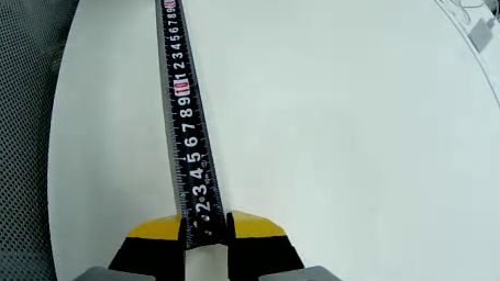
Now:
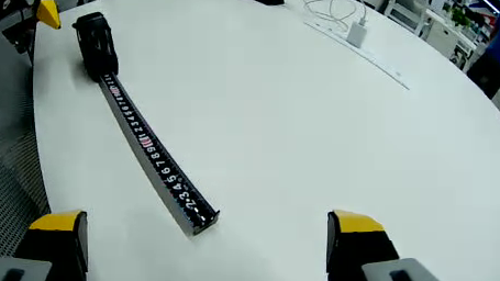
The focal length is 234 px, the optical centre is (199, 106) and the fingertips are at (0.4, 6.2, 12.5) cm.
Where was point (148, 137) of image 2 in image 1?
[188, 81]
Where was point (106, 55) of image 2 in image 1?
out of view
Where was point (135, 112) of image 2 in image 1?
[184, 38]
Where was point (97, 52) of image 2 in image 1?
out of view
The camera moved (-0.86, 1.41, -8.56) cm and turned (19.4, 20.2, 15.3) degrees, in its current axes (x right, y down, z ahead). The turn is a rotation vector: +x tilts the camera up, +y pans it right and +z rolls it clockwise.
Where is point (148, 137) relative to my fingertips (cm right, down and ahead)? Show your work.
Match in image 1: (188, 81)
Lens distortion: small
Without the rotation = (188, 81) rotated by (-19.4, -20.2, -15.3) degrees = (103, 179)
Disparity in x = 103 - 148 = -45 px
Pixels from centre = 103 - 199 = -96 px
Depth = (focal length · move right - pixels from centre · move ahead) / disparity = (234 · (-0.86) - (-96) · (-8.56)) / (-45) = (-201.24 - 821.76) / (-45) = -1023 / (-45) = 22.7 cm
Right of the camera ≈ -5.1 cm
Down from the camera ≈ 3.1 cm
Offset = (right, down, depth) - fingertips = (-5.1, 3.1, 22.7) - (0.4, 6.2, 12.5) = (-5.5, -3.1, 10.2) cm
Between the fingers? no
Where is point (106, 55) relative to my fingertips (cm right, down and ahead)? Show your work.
Match in image 1: out of view, so can't triangulate
Depth ≈ 29.5 cm
Right of the camera ≈ -12.8 cm
Down from the camera ≈ -7.0 cm
Offset = (right, down, depth) - fingertips = (-12.8, -7.0, 29.5) - (0.4, 6.2, 12.5) = (-13.2, -13.2, 17.0) cm
Between the fingers? no
